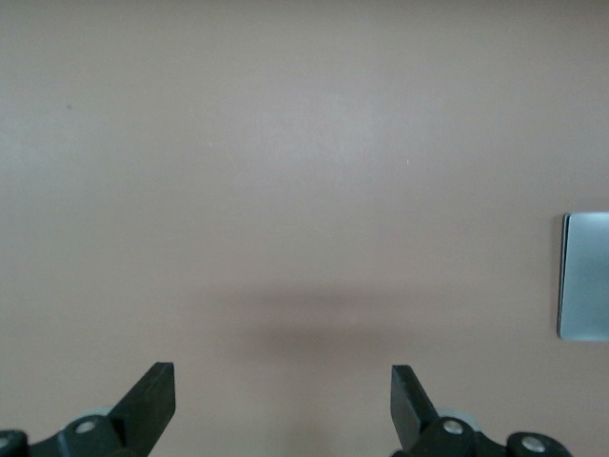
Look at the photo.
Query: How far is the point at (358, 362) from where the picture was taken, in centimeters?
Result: 63
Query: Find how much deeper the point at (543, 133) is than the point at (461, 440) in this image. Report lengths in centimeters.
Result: 48
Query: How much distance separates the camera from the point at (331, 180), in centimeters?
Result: 61
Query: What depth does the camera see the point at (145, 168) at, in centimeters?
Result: 63
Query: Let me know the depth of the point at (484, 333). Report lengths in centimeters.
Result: 62
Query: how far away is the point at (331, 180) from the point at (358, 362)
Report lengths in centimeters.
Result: 31
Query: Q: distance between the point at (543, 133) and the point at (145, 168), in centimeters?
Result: 66
